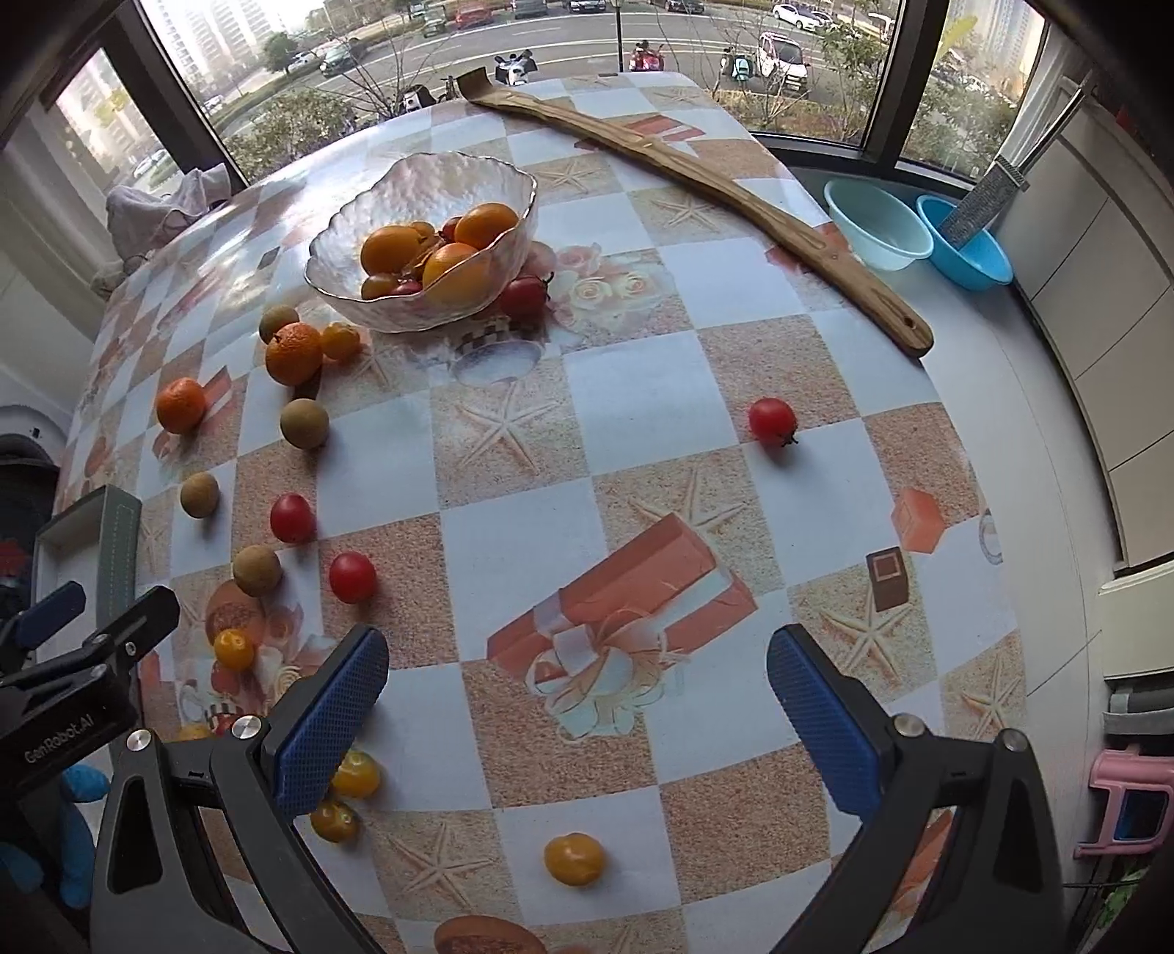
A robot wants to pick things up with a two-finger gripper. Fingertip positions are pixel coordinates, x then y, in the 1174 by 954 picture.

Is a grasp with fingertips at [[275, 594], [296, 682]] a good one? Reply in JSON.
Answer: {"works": false, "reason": "misses"}

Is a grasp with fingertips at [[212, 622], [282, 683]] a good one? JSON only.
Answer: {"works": true}

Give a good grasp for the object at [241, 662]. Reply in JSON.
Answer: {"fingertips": [[242, 609], [247, 693]]}

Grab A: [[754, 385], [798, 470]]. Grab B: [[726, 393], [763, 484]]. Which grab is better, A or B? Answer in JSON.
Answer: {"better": "A", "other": "slips"}

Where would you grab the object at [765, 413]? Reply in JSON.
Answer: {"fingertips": [[725, 399], [809, 459]]}

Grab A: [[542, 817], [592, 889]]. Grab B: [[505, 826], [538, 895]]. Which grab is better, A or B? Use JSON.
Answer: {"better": "A", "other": "misses"}

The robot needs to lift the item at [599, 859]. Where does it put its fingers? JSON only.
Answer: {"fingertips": [[520, 840], [633, 859]]}

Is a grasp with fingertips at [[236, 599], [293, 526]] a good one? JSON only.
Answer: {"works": false, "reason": "blocked"}

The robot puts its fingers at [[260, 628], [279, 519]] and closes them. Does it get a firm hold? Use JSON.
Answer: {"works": false, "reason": "blocked"}

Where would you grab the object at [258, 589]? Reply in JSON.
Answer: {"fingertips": [[257, 540], [281, 610]]}

